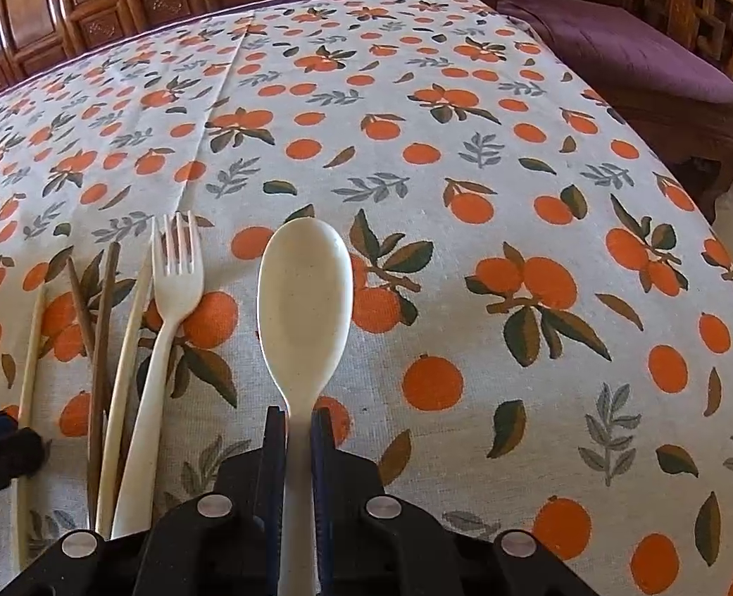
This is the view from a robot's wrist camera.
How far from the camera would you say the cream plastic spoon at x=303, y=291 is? 0.142 m from the camera.
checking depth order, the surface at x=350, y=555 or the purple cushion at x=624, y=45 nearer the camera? I'd say the surface at x=350, y=555.
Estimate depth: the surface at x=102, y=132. The camera is 0.290 m from the surface at x=102, y=132.
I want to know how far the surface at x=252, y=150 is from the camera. It's about 0.242 m away.
